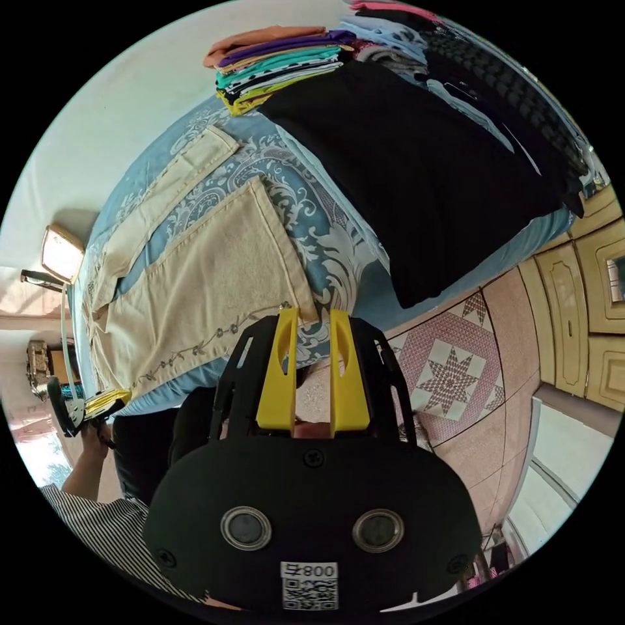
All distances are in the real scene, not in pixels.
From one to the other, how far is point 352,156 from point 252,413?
185 mm

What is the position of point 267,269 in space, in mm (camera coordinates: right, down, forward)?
(-52, -52, 190)

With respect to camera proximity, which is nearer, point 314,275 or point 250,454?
point 250,454

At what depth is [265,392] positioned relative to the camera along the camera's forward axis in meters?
0.068

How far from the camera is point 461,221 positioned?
0.113 meters

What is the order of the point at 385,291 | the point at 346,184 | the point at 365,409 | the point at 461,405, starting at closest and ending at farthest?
1. the point at 365,409
2. the point at 346,184
3. the point at 385,291
4. the point at 461,405

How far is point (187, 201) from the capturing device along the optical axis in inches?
9.12

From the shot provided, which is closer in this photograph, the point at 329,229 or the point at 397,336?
the point at 329,229

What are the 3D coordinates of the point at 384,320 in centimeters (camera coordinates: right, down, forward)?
(7.5, 0.4, 19.2)

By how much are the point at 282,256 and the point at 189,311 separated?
147 mm

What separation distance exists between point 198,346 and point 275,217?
0.607 feet

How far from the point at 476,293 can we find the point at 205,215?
890 millimetres

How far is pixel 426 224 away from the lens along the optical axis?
0.114 m

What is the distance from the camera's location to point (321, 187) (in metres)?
0.185

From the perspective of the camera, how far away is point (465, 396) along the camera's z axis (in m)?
0.566

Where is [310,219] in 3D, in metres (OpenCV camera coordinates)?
(-0.005, -0.106, 0.184)

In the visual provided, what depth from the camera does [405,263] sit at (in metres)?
0.118

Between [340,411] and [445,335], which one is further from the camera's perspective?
[445,335]

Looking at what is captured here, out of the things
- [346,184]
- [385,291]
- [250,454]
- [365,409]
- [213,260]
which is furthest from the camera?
[213,260]

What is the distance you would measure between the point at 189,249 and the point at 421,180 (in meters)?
0.293

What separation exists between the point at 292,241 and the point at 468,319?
741 millimetres

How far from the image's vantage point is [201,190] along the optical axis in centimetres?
22.6

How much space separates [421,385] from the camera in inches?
24.01
